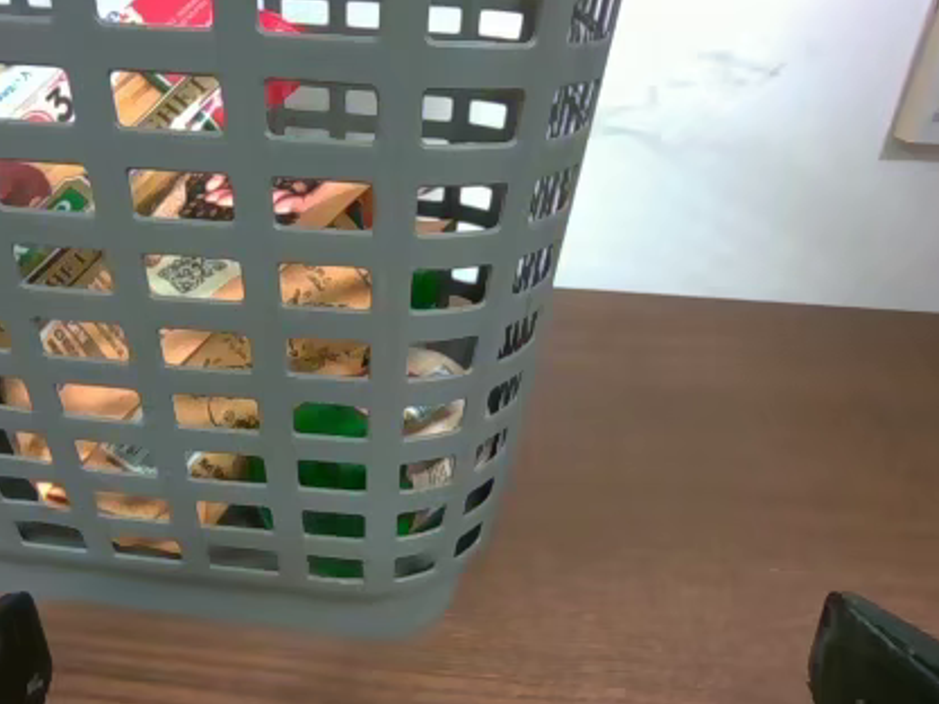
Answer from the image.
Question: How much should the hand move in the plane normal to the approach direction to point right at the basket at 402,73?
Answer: left: 0.8 centimeters / up: 6.2 centimeters

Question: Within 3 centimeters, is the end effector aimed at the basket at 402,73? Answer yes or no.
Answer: no

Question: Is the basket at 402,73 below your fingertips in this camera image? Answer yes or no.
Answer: no

